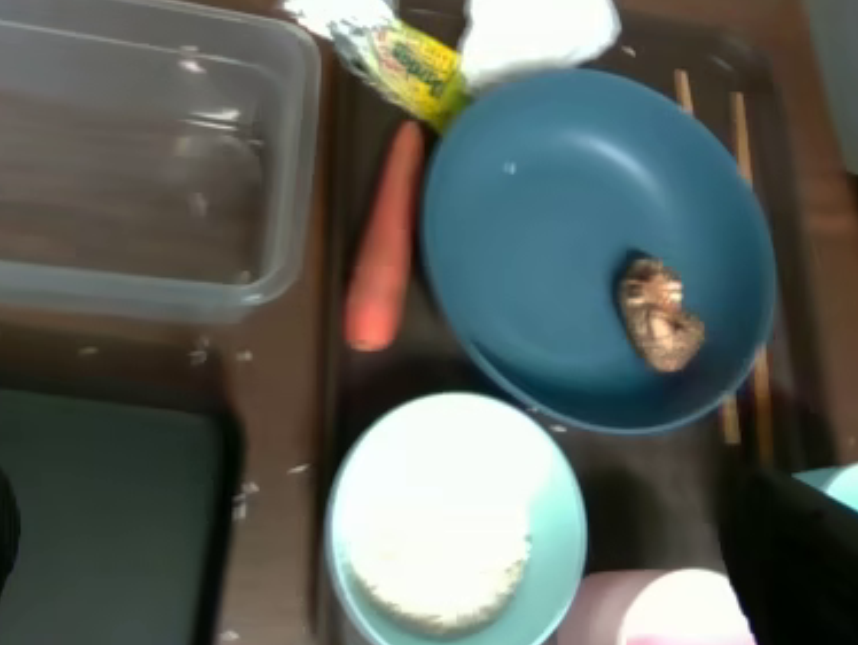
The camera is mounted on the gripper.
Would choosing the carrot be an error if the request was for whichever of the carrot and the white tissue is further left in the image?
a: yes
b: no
b
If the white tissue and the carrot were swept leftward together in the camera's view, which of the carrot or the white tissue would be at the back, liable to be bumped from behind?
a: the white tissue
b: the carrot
a
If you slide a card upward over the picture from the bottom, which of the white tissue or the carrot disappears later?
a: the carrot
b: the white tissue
b
